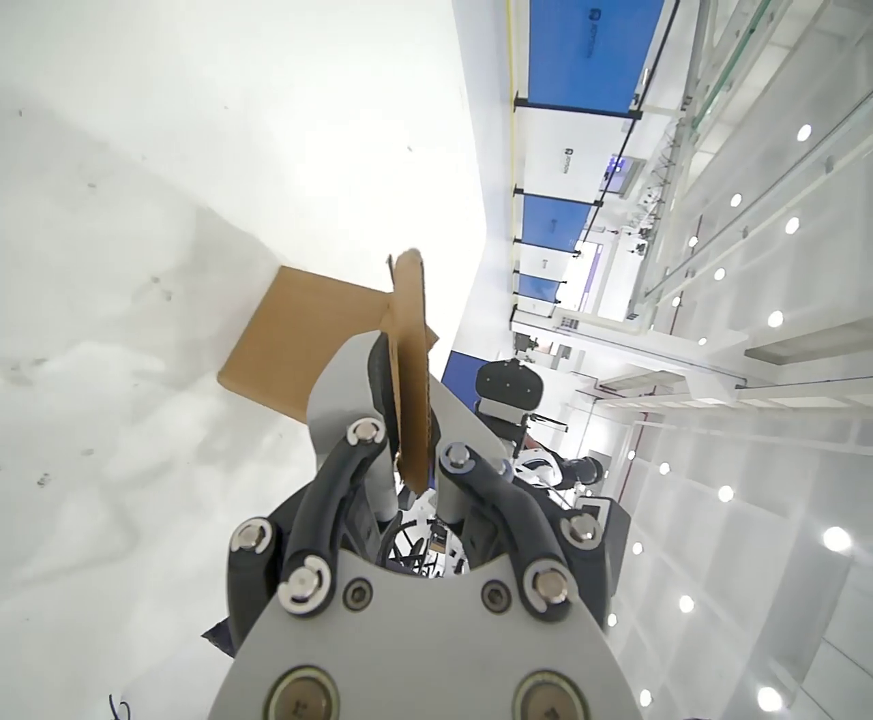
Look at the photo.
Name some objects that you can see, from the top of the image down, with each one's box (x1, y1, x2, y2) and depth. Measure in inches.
1. blue banner: [528, 0, 663, 113]; 92.1 in
2. blue banner: [521, 196, 593, 252]; 177.6 in
3. blue banner: [518, 274, 560, 303]; 235.8 in
4. black office chair: [474, 359, 544, 458]; 11.1 in

